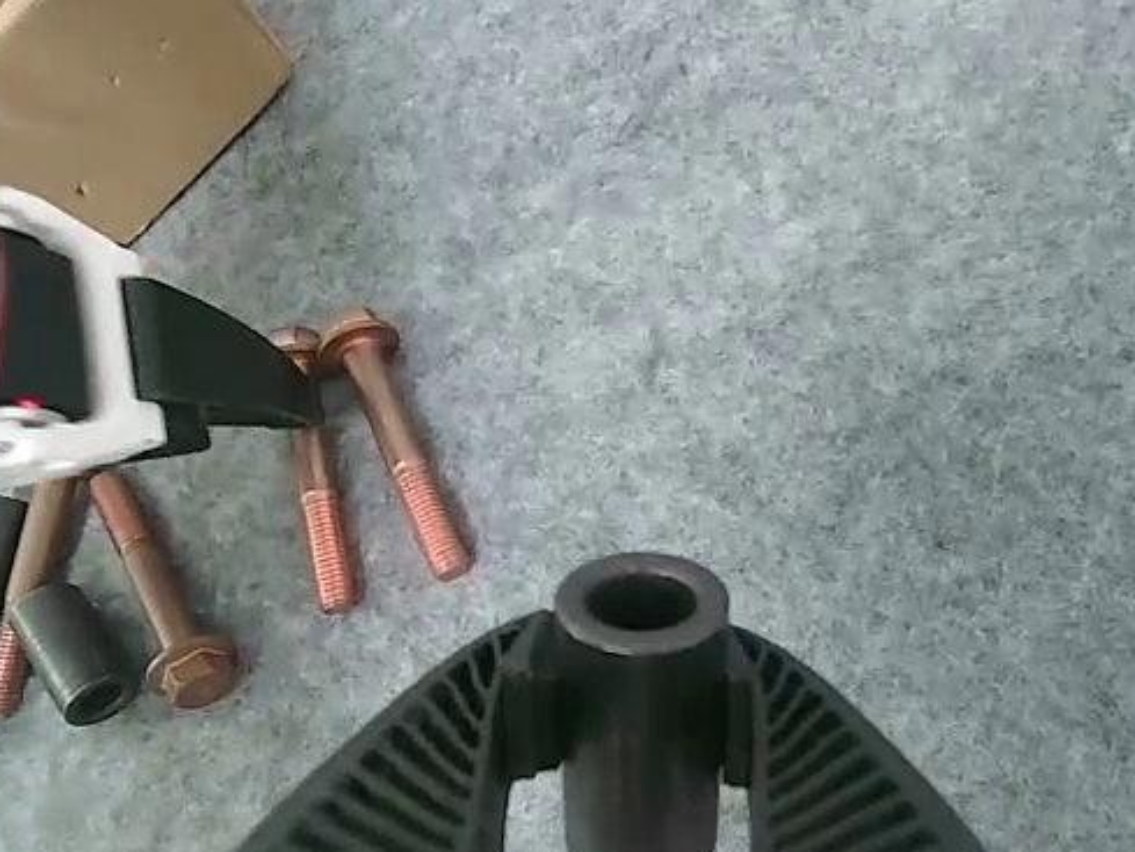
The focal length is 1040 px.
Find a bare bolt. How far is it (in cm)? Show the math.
Pixel: (360, 344)
Edge pixels: (340, 318), (470, 554)
Apparent size = √((470 - 340)² + (554 - 318)²) = 269 px
True size ≈ 6.9 cm
Depth = focal length · true size / apparent size = 1040 · 6.9 / 269 = 26.7 cm
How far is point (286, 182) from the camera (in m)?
0.306
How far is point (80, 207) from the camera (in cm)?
29.3
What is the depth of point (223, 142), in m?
0.311
